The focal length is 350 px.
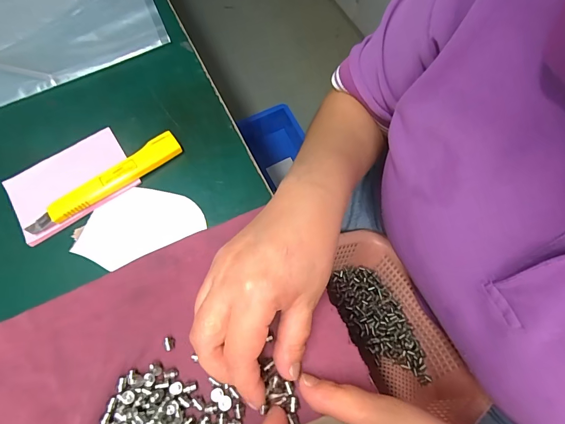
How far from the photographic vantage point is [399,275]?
1.423 feet

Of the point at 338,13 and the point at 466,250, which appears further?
the point at 338,13

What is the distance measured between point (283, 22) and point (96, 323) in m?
1.769

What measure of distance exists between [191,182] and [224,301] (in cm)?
12.3

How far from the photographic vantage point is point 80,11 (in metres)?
0.355

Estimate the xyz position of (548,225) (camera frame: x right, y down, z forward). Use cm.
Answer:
(14.6, 0.7, 19.4)

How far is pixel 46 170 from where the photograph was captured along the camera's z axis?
0.984 feet

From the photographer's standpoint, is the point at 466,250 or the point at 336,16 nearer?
the point at 466,250

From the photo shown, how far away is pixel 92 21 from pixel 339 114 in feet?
0.862

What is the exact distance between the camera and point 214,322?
8.08 inches

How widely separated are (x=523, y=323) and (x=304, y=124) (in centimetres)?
198.5

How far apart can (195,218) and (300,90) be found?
75.72 inches

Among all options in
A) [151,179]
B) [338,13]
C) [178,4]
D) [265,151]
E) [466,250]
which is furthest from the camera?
[338,13]

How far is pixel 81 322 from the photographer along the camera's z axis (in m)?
0.254

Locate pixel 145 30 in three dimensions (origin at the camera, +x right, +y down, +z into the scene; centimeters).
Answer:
(-13.5, -17.9, 35.0)

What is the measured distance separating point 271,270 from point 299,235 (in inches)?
1.10

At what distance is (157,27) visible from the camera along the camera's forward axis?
353 millimetres

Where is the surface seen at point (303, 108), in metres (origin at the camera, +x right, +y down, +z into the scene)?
(0.128, -0.624, 2.128)

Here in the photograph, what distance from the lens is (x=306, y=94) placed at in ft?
6.860

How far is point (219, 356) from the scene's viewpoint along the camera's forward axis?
211mm

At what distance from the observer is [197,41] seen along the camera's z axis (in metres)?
1.665

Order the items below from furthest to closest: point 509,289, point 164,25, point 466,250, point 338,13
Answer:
1. point 338,13
2. point 164,25
3. point 466,250
4. point 509,289

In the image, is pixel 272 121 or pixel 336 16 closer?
pixel 272 121
